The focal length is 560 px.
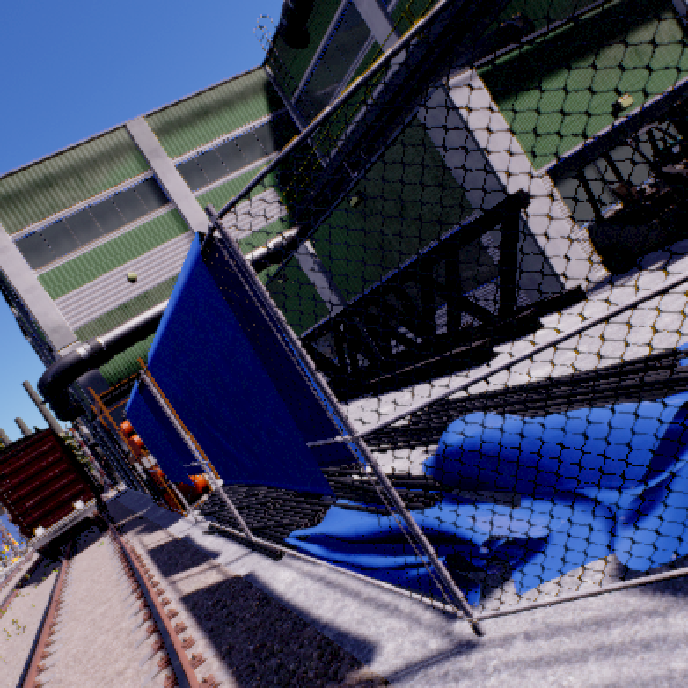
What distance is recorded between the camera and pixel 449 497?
5.98 m

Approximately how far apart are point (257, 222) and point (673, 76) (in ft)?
56.8

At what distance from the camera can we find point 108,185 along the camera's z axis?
25097mm

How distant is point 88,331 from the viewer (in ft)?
76.4

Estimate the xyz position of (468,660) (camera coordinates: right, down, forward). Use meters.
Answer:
(0.77, 2.00, 3.46)

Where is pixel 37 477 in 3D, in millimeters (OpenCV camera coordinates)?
(-12437, 5398, 21094)

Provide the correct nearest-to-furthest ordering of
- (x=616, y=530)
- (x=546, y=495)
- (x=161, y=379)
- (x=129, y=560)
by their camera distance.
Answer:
(x=616, y=530) < (x=546, y=495) < (x=161, y=379) < (x=129, y=560)

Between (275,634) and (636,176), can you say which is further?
(636,176)

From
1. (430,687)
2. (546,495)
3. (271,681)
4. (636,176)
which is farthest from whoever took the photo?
(636,176)

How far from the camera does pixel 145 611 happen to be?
7.76 meters

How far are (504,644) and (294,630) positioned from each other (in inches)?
87.6

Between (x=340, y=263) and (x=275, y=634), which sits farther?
(x=340, y=263)

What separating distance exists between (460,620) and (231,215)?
25.5 metres

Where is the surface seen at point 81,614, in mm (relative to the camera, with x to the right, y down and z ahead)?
(-5140, 5293, 10012)

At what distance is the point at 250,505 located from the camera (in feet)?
32.6

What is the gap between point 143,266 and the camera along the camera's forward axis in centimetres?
2491

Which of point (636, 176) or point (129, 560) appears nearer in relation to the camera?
point (129, 560)

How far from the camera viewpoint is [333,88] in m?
27.2

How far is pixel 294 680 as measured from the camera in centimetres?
409

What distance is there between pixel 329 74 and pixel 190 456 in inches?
879

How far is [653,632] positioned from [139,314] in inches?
901

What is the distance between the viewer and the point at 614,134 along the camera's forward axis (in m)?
14.4

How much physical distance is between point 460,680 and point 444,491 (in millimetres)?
2928
